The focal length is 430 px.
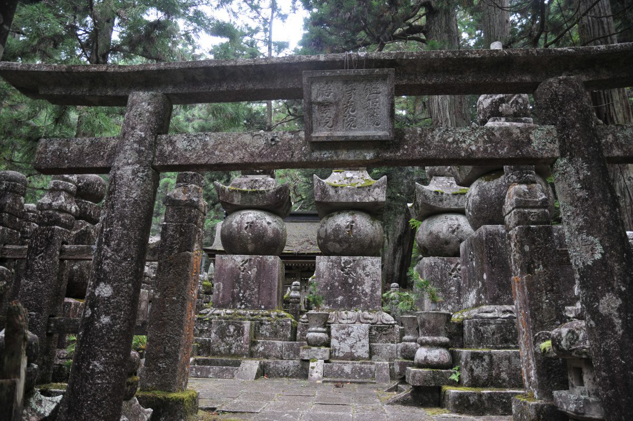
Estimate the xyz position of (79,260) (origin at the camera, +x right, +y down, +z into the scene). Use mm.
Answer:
(-2268, 475, 4125)

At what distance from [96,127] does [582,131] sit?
24.3 feet

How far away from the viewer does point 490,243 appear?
189 inches

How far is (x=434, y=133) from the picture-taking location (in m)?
3.38

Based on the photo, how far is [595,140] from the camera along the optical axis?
10.5 feet

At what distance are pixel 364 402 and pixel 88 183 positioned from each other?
4190 mm

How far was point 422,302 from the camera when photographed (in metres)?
7.18

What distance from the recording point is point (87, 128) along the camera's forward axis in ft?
25.0

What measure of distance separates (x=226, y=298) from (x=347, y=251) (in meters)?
2.26

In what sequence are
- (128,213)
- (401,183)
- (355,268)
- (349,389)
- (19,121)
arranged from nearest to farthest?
(128,213)
(349,389)
(355,268)
(19,121)
(401,183)

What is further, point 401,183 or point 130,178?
point 401,183

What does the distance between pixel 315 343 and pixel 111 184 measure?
4250 mm

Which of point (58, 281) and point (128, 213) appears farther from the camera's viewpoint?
point (58, 281)

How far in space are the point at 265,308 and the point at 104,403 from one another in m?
4.62

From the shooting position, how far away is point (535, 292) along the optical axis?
3.40 m

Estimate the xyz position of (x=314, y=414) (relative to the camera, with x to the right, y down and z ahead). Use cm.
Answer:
(-2, 191, 404)

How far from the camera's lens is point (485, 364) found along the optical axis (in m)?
4.23

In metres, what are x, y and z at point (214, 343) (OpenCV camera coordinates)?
(-1.68, 2.18, 7.08)

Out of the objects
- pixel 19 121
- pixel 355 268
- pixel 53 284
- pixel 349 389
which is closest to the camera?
pixel 53 284

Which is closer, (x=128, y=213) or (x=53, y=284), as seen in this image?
(x=128, y=213)

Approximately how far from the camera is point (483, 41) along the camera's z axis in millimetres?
9133

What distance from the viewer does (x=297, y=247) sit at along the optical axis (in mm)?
17500

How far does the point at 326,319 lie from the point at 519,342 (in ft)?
12.5
